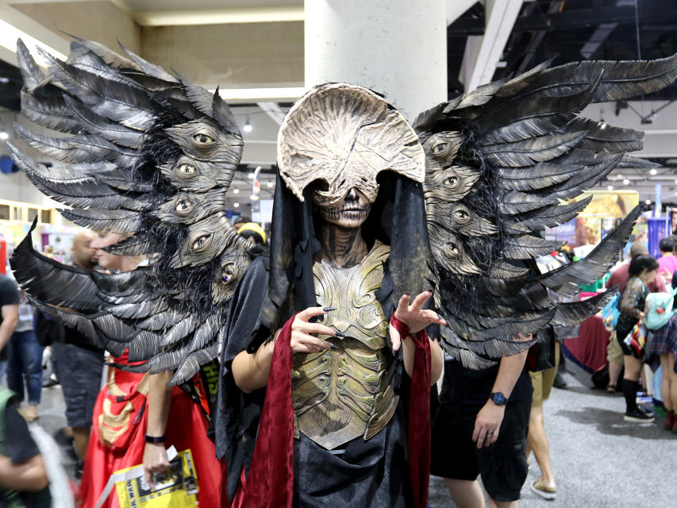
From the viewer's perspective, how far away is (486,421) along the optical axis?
2.33 metres

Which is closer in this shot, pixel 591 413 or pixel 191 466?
pixel 191 466

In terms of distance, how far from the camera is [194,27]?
12.9 ft

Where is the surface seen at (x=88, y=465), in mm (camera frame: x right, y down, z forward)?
(-1016, 860, 2433)

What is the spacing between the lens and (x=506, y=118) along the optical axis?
77.5 inches

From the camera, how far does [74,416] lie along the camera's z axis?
364 cm

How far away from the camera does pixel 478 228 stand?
194 centimetres

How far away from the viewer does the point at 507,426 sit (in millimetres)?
2484

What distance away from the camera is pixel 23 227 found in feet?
17.4

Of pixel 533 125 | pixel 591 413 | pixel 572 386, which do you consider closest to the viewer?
pixel 533 125

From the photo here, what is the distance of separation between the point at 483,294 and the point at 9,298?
10.7 feet

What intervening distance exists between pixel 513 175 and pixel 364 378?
34.6 inches

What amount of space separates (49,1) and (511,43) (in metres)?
7.83

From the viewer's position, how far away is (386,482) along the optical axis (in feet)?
5.32

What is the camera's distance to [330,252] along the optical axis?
68.3 inches

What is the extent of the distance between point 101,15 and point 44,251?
283cm

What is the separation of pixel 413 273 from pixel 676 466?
3907 mm

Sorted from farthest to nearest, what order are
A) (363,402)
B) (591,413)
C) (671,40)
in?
(671,40) > (591,413) > (363,402)

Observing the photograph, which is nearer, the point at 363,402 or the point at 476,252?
the point at 363,402

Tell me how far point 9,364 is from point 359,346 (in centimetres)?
430

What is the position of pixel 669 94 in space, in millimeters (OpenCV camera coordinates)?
(7143, -3434, 12685)

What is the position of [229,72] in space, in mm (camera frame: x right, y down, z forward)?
(-709, -1184, 3889)

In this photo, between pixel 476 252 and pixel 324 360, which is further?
pixel 476 252
